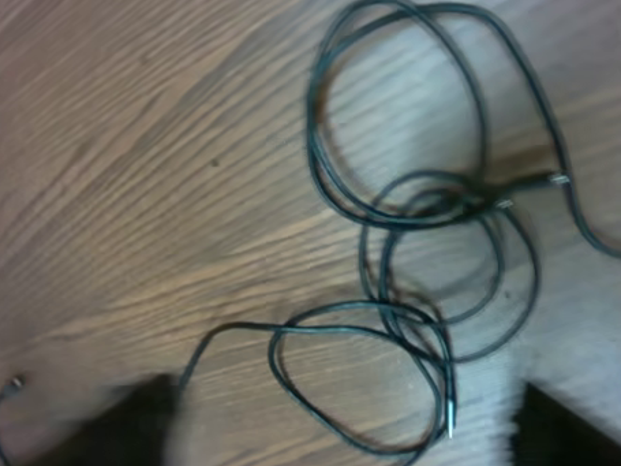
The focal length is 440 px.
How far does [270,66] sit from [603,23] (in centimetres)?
18.6

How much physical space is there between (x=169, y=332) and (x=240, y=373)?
0.068 metres

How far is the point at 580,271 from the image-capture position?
0.826 ft

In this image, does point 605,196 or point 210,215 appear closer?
point 605,196

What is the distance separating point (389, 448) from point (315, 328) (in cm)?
11.5

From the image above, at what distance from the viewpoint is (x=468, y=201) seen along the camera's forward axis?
0.859 feet

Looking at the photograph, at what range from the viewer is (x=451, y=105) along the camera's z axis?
250mm

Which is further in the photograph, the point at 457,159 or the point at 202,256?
the point at 202,256

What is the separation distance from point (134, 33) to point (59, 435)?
0.400m

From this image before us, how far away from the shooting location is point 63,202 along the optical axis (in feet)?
1.213

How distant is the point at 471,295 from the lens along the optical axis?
0.917 ft

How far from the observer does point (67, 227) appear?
37.6 centimetres

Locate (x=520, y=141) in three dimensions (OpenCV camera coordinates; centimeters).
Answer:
(12.0, -5.2, 24.2)

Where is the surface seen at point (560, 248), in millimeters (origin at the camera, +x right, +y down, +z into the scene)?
(150, 9, 252)

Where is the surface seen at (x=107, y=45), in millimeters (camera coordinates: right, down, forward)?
(-138, -127, 314)

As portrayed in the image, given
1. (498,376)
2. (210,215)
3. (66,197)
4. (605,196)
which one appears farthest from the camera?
(66,197)

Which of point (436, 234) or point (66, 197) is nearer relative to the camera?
point (436, 234)

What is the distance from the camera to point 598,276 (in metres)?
0.249

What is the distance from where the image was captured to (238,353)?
35.8 centimetres

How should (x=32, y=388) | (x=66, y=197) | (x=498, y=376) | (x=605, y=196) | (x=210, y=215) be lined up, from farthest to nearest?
(x=32, y=388)
(x=66, y=197)
(x=210, y=215)
(x=498, y=376)
(x=605, y=196)

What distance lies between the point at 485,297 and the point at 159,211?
24.1 cm

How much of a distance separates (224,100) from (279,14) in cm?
6.4

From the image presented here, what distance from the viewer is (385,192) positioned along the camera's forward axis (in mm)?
278
